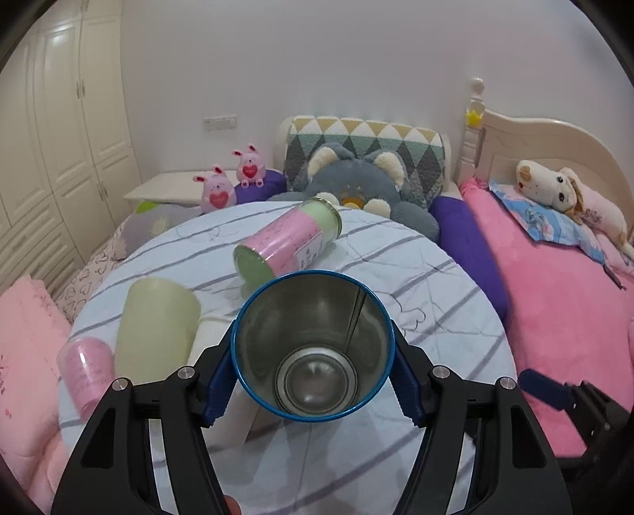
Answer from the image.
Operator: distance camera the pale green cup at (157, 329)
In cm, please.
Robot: Estimated at 15.8 centimeters.
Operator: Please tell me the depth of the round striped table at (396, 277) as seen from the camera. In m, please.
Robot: 0.286 meters.
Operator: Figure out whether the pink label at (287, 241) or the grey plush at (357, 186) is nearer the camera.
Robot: It's the pink label.
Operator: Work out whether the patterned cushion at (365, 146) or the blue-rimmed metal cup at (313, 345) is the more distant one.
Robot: The farther one is the patterned cushion.
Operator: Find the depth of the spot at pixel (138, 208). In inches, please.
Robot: Close to 42.1 inches.
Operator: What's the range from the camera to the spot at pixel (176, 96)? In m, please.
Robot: It's roughly 1.090 meters from the lens.
